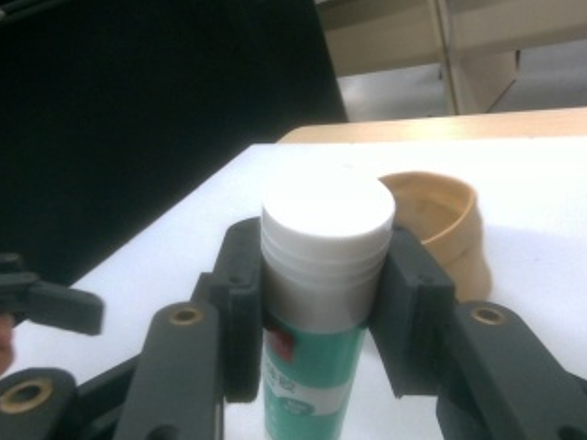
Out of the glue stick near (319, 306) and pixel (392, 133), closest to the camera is the glue stick near (319, 306).
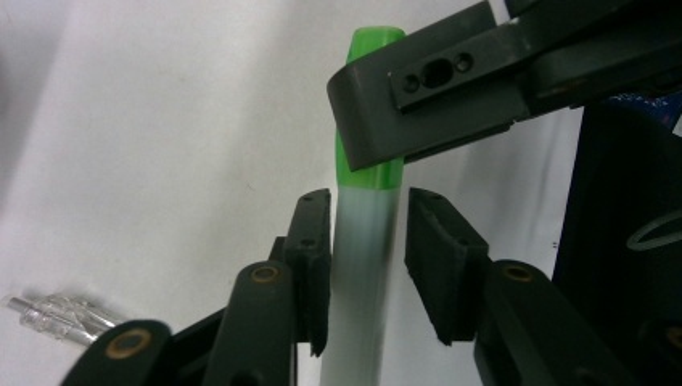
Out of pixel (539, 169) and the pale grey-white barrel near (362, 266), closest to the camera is the pale grey-white barrel near (362, 266).
